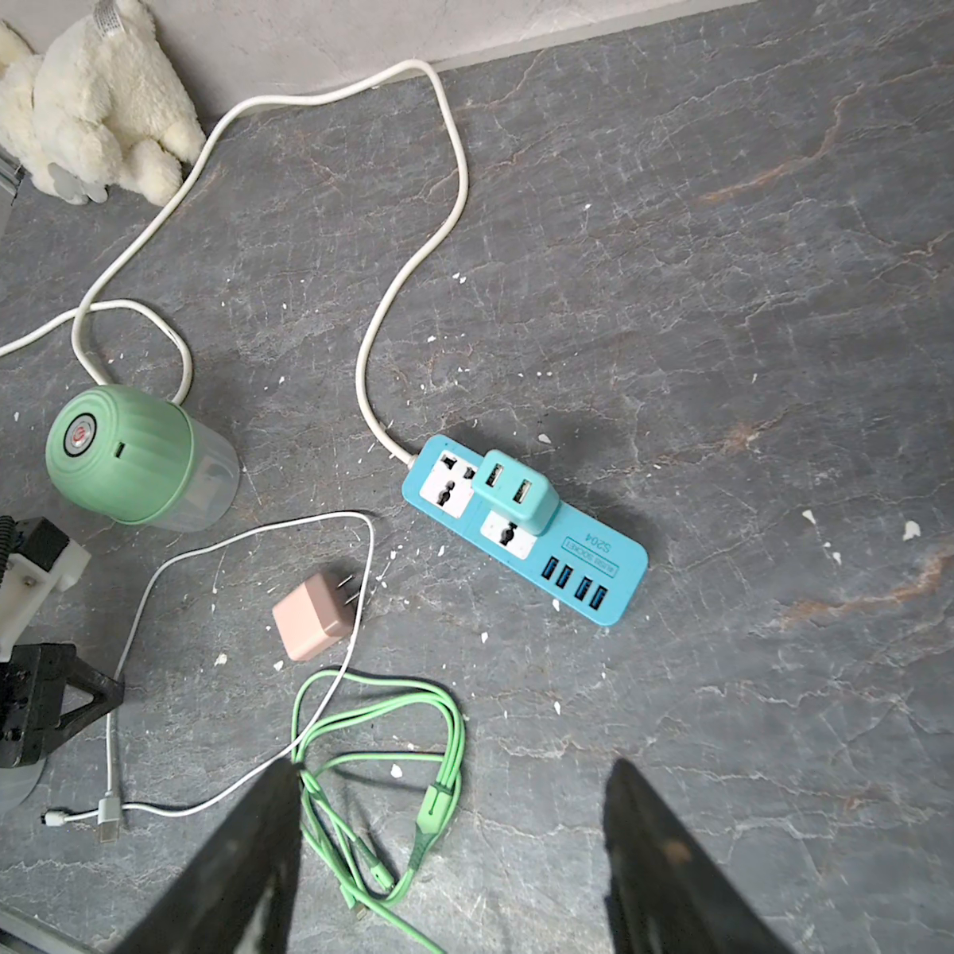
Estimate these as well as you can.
1. Using camera axes x right, y down, z forward, what displacement in inches would take the gripper's fingertips to the pink cube charger?
(-3.8, 1.4, 10.4)
2. To reach the mint green grinder, what x, y, z offset in inches should be added to the fingertip position? Axes are the camera's: x right, y down, z forward.
(-8.2, -2.4, 10.0)
